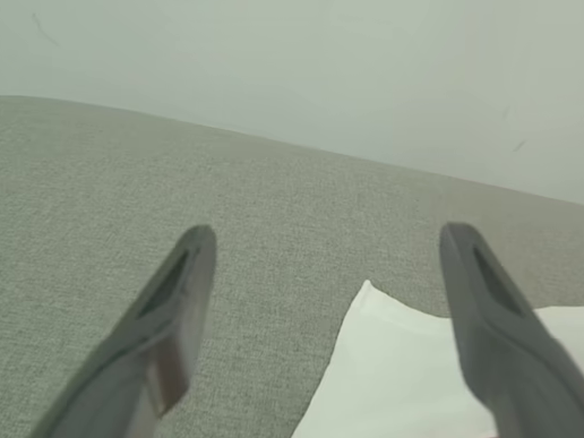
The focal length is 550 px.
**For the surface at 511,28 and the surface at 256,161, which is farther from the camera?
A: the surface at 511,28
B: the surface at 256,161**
A

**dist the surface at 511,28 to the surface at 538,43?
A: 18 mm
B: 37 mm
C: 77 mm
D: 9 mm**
B

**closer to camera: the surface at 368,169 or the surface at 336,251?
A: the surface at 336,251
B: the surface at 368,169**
A

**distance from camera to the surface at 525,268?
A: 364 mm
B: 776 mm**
A

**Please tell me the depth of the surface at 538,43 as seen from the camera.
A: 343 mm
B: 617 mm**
B

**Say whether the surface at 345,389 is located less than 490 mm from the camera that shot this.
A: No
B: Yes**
B

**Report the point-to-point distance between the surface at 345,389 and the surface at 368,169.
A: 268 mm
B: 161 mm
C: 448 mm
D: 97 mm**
A

